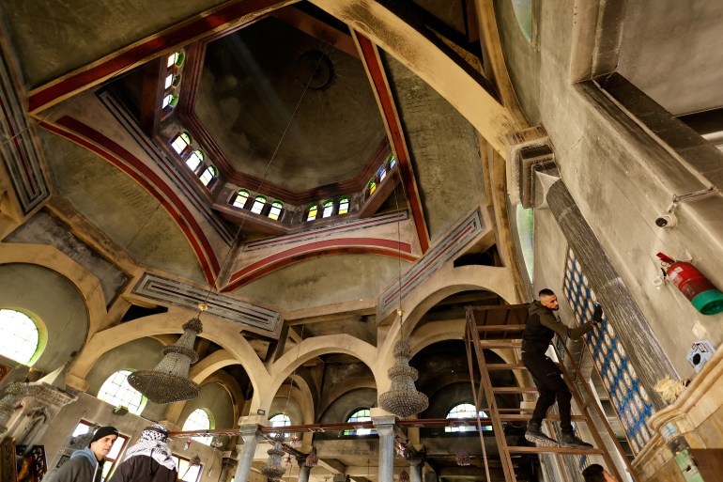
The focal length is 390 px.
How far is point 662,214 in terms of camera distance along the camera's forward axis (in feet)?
6.39

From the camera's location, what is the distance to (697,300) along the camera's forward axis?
5.44ft

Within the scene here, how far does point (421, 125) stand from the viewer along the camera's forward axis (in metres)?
7.87

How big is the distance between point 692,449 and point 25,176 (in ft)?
31.9

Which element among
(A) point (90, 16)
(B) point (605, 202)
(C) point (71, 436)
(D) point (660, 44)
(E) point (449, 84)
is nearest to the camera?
(B) point (605, 202)

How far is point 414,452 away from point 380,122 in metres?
9.81

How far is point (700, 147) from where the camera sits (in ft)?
6.75

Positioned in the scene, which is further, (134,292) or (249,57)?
(249,57)

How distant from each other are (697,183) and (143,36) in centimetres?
775

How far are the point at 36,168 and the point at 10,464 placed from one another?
17.3 feet

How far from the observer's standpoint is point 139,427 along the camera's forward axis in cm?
956

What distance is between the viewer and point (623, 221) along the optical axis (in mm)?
2342

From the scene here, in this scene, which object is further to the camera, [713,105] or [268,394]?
[268,394]

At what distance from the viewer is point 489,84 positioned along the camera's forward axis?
4520mm

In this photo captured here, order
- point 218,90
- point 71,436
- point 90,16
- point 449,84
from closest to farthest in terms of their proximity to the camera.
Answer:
point 449,84, point 90,16, point 71,436, point 218,90

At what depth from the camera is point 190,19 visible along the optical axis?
6438mm

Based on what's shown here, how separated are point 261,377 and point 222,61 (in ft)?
32.2

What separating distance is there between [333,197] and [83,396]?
27.5 feet

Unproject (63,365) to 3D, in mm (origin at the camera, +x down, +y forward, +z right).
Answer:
(2597, 8008, -6199)

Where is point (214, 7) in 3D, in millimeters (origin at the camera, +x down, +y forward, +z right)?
(-3879, 6414, -2448)

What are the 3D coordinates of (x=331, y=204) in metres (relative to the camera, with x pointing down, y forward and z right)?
(-1.21, 12.68, -0.97)

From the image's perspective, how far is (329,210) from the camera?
40.9ft

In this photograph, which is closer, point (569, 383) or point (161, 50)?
point (569, 383)
